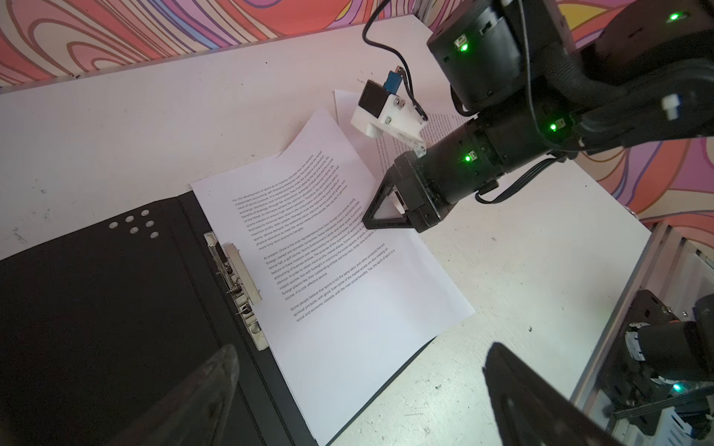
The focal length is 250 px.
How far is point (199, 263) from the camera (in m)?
0.278
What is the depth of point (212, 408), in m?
0.081
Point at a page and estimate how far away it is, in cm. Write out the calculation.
Position in the image: (360, 294)
Opposite edges: (268, 159), (393, 373)
Size in pixels = √((393 − 268)² + (373 − 159)²) = 248 px
Physical size ≈ 30.5 cm
Distance from the camera = focal length × physical size ÷ size in pixels = 250 × 30.5 ÷ 248 = 30.7 cm
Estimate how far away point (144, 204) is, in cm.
29.4
